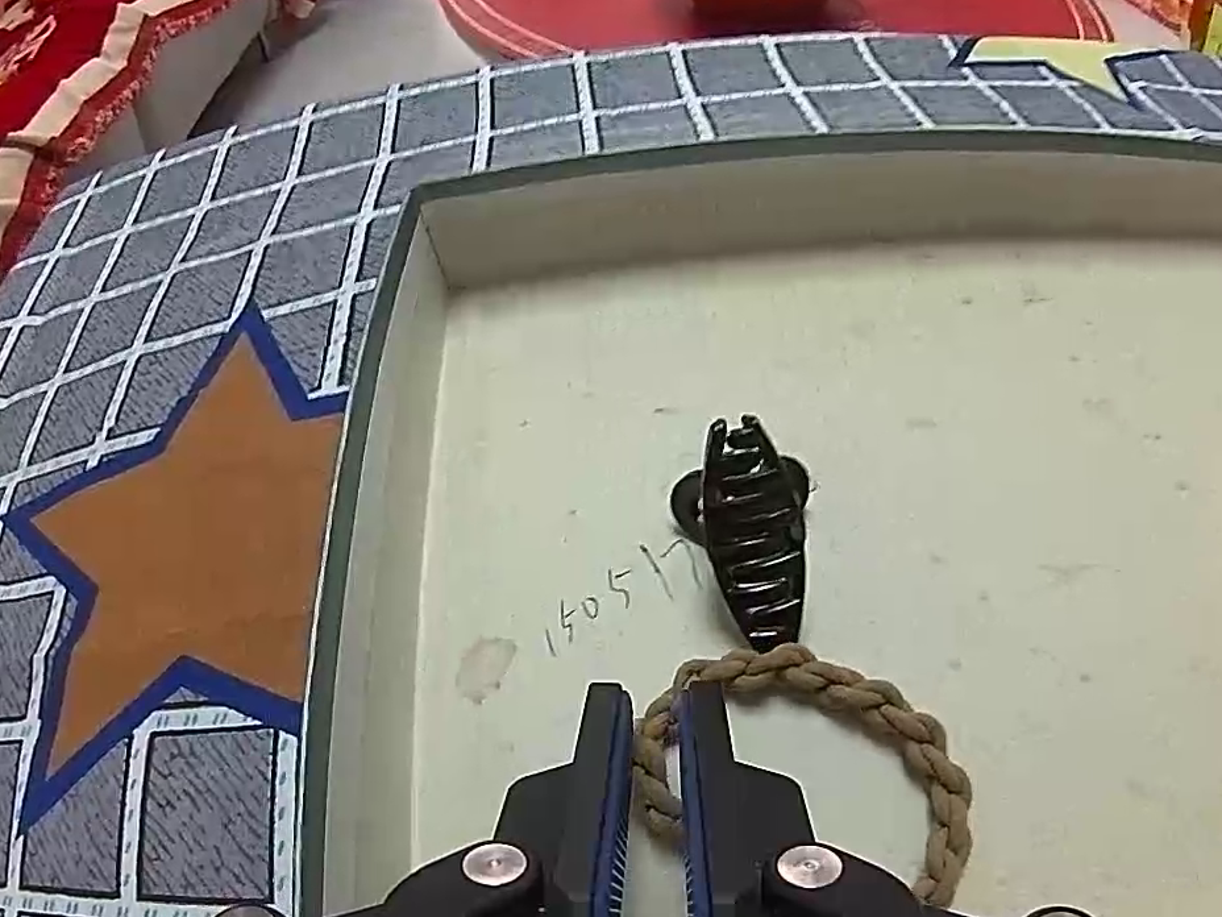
Since the dark clip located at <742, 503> won't move, the shallow cream tray located at <1019, 361> must go to the left in the image to meet it.
The way the shallow cream tray located at <1019, 361> must go, vertically in the frame, to land at the dark clip is down.
